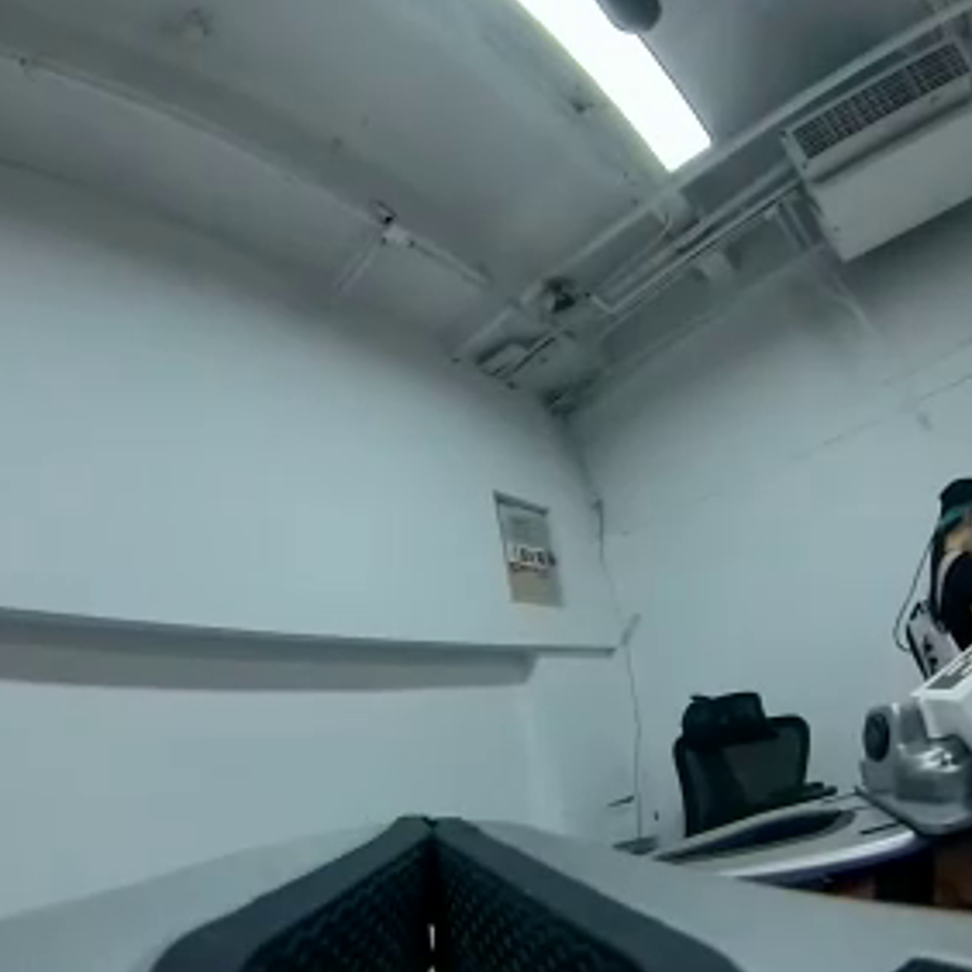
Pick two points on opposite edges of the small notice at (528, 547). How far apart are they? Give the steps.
Real span ≈ 50.6 cm
Edges: (521, 501), (538, 606)
Span in pixels = √((538 - 521)² + (606 - 501)²) = 106 px
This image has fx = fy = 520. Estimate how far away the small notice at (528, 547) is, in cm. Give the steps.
Distance = focal length · real span / span in pixels = 520 · 50.6 / 106 = 248.2 cm
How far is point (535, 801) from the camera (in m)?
2.016
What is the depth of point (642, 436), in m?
2.643
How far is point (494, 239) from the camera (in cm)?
214.0
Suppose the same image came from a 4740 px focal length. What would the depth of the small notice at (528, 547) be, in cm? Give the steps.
Distance = focal length · real span / span in pixels = 4740 · 50.6 / 106 = 2262.7 cm
